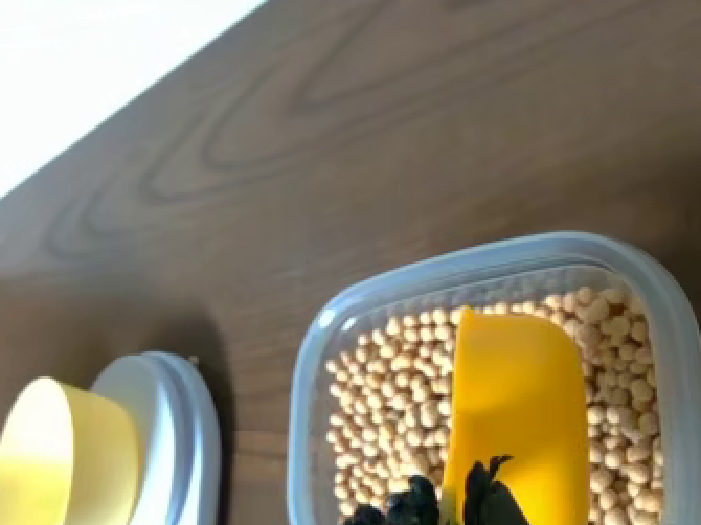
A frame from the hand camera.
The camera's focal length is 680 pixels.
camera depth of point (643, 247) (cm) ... 26.0
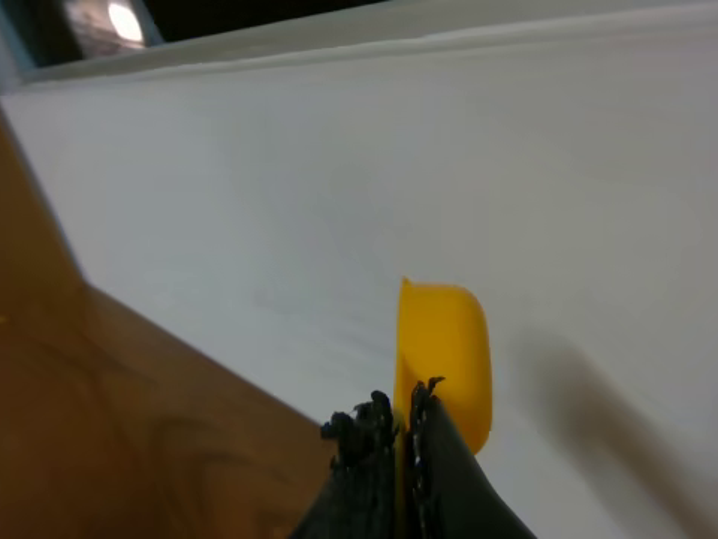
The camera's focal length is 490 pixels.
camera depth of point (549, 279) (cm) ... 24.2
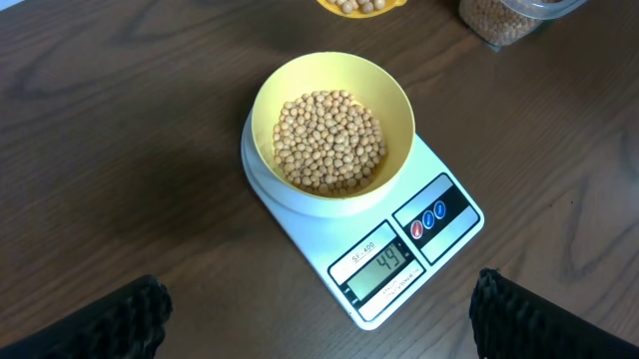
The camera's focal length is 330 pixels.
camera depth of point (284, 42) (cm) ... 35.7
